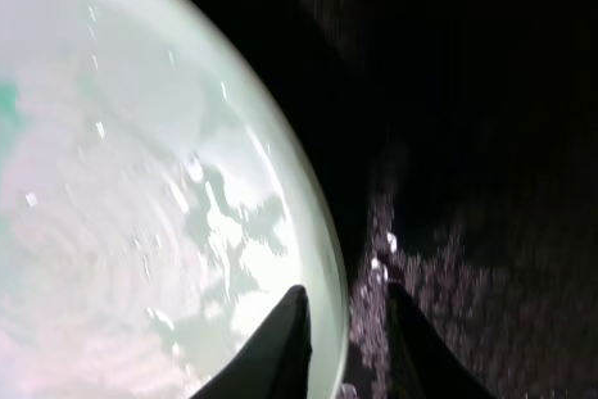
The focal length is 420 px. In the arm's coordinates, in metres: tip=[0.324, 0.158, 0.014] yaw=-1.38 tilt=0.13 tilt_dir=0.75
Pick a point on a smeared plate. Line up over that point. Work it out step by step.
Smeared plate: at (100, 168)
Going straight down, the gripper lands at: (345, 270)
Gap right in the image ≈ -0.070 m
Gap up in the image ≈ 0.026 m
Image right, in the arm's axes = (cos(yaw), sin(yaw)) = (cos(-1.38), sin(-1.38)) = (0.190, -0.982)
Image up, in the arm's axes = (-sin(yaw), cos(yaw)) = (0.982, 0.190)
Move = gap right × image right + gap up × image up = -0.070 × (0.190, -0.982) + 0.026 × (0.982, 0.190) = (0.012, 0.074) m
Goal = tip + move = (0.324, 0.158) + (0.012, 0.074) = (0.336, 0.232) m
Distance to move = √(0.012² + 0.074²) = 0.075 m
Lined up to begin with (within 0.02 m)? 0.075 ≥ 0.02, so no
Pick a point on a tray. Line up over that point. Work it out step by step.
Tray: at (549, 194)
Going straight down, the gripper lands at: (345, 270)
Gap right in the image ≈ 0.050 m
Gap up in the image ≈ 0.025 m
Image right, in the arm's axes = (cos(yaw), sin(yaw)) = (cos(-1.38), sin(-1.38)) = (0.190, -0.982)
Image up, in the arm's axes = (-sin(yaw), cos(yaw)) = (0.982, 0.190)
Move = gap right × image right + gap up × image up = 0.050 × (0.190, -0.982) + 0.025 × (0.982, 0.190) = (0.034, -0.044) m
Goal = tip + move = (0.324, 0.158) + (0.034, -0.044) = (0.358, 0.114) m
Distance to move = √(0.034² + (-0.044)²) = 0.056 m
Lined up to begin with (within 0.02 m)? 0.056 ≥ 0.02, so no
